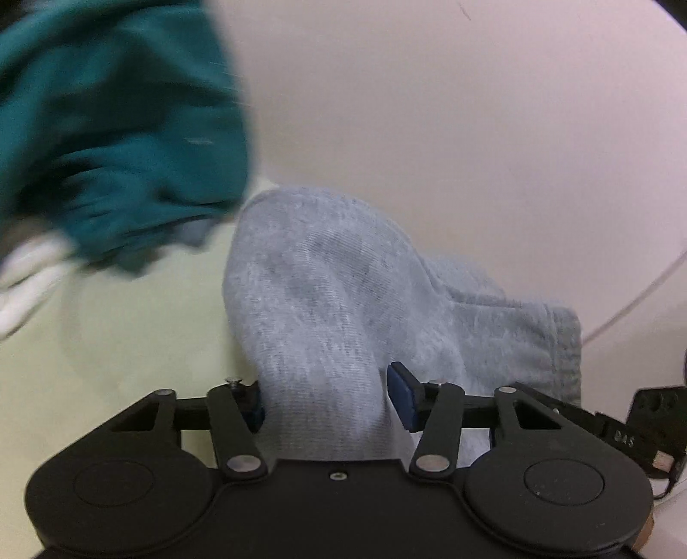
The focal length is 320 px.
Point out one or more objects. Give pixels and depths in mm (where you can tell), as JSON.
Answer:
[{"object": "folded grey garment", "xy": [334, 279]}, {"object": "pale green bed cover", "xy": [107, 343], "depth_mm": 224}, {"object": "teal garment", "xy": [120, 129], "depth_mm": 220}, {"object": "white cloth", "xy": [26, 284]}, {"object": "plain wall", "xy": [472, 129], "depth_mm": 412}]

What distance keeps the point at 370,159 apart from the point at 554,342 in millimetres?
422

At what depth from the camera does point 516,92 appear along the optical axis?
1.149 feet

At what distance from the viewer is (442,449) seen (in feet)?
0.216

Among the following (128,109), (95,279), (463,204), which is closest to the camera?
(128,109)

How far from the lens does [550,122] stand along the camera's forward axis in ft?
1.157

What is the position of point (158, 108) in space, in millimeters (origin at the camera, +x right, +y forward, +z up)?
(-171, 230, 182)

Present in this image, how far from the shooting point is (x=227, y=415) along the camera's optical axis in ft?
0.271

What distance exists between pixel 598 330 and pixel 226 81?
77.4 cm

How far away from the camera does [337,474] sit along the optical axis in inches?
2.38

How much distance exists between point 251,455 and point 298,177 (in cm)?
56.8

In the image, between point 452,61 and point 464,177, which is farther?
point 464,177

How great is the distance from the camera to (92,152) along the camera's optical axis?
0.676ft

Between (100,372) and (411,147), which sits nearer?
(100,372)

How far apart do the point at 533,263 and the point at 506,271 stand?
5.4 centimetres

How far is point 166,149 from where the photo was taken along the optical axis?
0.865 ft

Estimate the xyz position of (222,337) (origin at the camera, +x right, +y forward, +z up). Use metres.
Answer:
(-0.114, 0.302, -0.037)

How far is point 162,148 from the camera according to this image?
0.260 m
